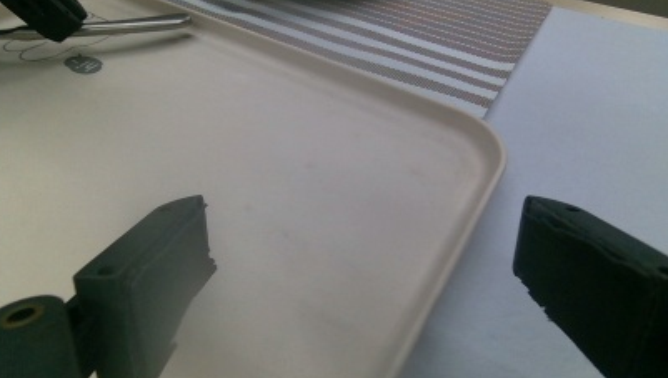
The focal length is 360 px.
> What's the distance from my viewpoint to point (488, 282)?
145 millimeters
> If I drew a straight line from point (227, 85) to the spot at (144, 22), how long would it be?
100 millimeters
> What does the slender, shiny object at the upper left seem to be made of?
Apparently metal
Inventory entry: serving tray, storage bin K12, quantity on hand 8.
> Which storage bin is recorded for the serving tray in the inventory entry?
The recorded storage bin is K12.
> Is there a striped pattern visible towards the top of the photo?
Yes, a striped pattern is visible there.
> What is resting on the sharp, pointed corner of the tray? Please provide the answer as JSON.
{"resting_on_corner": null, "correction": "The corner of the tray is rounded rather than sharp and pointed, and nothing is resting on it."}
